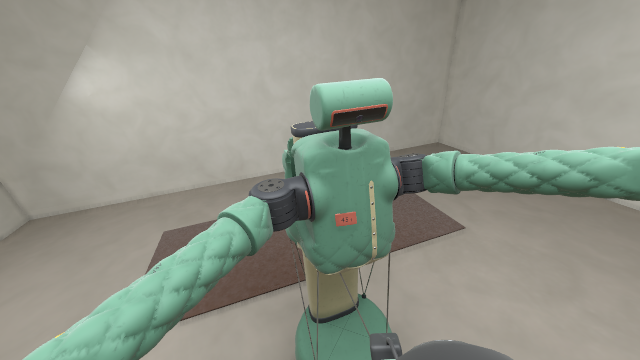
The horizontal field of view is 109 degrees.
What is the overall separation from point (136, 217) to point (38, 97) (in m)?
1.562

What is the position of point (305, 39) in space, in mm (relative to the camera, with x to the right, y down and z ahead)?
(-190, -1840, 3025)

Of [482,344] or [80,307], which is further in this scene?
[80,307]

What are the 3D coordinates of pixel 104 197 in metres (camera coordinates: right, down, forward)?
(-2.803, 0.228, 3.004)

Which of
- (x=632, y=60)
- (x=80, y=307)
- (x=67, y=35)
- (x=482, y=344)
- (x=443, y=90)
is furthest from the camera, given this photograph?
(x=443, y=90)

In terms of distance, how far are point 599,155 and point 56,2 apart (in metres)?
3.915

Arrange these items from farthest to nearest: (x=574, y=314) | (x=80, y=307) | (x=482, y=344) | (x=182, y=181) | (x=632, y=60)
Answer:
(x=182, y=181) → (x=632, y=60) → (x=80, y=307) → (x=574, y=314) → (x=482, y=344)

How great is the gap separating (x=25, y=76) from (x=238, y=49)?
2118 mm

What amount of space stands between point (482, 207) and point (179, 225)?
328.5 centimetres

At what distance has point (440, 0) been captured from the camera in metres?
3.394

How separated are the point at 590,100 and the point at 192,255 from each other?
3.792m

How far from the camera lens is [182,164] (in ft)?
10.333

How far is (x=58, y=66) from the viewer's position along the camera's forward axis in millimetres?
2388

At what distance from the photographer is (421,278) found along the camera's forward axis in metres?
1.722

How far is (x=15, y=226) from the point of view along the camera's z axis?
266.3 cm

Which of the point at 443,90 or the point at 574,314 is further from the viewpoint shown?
the point at 443,90

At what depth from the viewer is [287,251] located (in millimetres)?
2040

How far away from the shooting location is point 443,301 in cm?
154.8

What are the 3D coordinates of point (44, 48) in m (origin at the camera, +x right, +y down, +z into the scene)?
(-2.750, -1.313, 2.305)

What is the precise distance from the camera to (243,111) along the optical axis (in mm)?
3131

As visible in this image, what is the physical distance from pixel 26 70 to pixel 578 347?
16.163ft

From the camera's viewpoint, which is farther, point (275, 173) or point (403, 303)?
point (275, 173)

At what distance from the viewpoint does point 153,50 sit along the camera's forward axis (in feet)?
8.462
